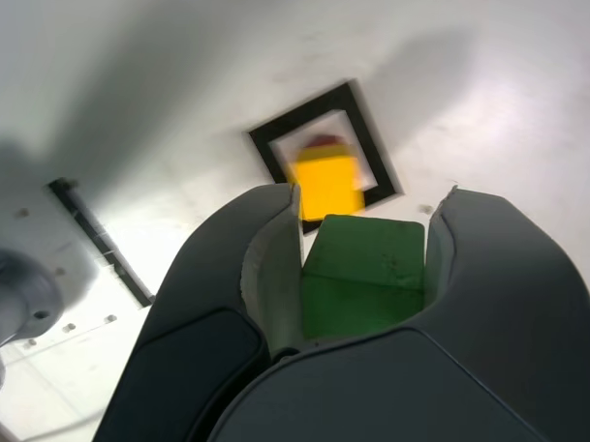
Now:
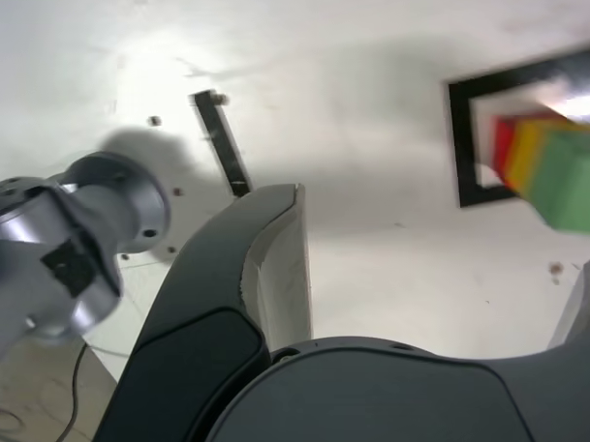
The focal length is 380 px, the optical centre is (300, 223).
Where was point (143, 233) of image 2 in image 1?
[35, 316]
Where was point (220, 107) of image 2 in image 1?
[72, 191]
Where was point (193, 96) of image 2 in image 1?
[47, 186]
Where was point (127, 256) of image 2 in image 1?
[34, 341]
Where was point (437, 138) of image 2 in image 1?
[257, 179]
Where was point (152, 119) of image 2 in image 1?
[22, 211]
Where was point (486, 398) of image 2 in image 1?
on the gripper
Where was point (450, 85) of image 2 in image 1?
[250, 133]
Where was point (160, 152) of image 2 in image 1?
[35, 239]
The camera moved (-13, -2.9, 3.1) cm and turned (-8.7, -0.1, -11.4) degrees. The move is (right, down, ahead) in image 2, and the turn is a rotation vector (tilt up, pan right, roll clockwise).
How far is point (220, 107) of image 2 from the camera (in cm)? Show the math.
Same point in image 1: (72, 191)
Lens distortion: small
Without the rotation = (72, 191) rotated by (8.7, 0.1, 11.4) degrees = (82, 86)
Disparity in x = 82 − 220 = -138 px
Pixels from centre = 82 − 300 = -218 px
Depth = (focal length × move right − pixels from centre × move ahead) / disparity = (380 × (-13) − (-218) × 3.1) / (-138) = (-4940 − (-675.8)) / (-138) = -4264.2 / (-138) = 30.9 cm
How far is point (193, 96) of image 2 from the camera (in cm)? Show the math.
Same point in image 1: (47, 186)
Lens distortion: small
Without the rotation = (47, 186) rotated by (8.7, 0.1, 11.4) degrees = (57, 75)
Disparity in x = 57 − 193 = -136 px
Pixels from centre = 57 − 300 = -243 px
Depth = (focal length × move right − pixels from centre × move ahead) / disparity = (380 × (-13) − (-243) × 3.1) / (-136) = (-4940 − (-753.3)) / (-136) = -4186.7 / (-136) = 30.8 cm
